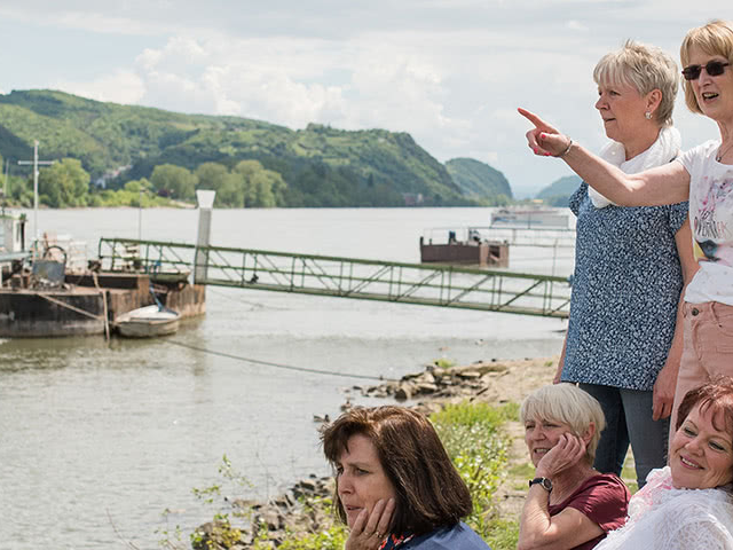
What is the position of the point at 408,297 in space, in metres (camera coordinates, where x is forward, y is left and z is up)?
(45.50, -1.19, -0.64)

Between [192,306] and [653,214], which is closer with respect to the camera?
[653,214]

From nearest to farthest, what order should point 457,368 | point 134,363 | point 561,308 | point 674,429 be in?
1. point 674,429
2. point 457,368
3. point 134,363
4. point 561,308

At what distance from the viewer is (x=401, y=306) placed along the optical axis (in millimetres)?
61330

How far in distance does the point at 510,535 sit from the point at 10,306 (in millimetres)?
39036

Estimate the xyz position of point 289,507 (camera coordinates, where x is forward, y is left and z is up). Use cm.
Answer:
(1765, 87, -260)

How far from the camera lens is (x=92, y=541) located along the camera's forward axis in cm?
1808

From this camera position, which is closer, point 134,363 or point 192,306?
point 134,363

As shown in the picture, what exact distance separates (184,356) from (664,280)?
37.5 metres

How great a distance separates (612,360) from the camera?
4723 mm

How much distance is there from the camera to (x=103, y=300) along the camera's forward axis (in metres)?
47.5

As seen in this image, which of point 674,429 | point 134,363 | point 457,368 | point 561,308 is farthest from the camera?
point 561,308

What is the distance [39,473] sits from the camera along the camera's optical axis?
23.2 meters

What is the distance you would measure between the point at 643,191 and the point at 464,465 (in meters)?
7.24

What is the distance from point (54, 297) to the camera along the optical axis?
4746 centimetres

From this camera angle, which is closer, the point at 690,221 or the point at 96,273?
the point at 690,221

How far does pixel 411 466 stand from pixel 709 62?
137 cm

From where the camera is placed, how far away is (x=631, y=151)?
183 inches

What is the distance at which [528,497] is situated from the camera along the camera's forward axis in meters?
4.64

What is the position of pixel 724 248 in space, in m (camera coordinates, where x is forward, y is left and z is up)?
(4.38, -0.98, 0.07)

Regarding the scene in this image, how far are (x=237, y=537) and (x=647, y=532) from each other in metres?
11.6

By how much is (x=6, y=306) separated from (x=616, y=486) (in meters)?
44.0

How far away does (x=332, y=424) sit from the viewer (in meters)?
4.41
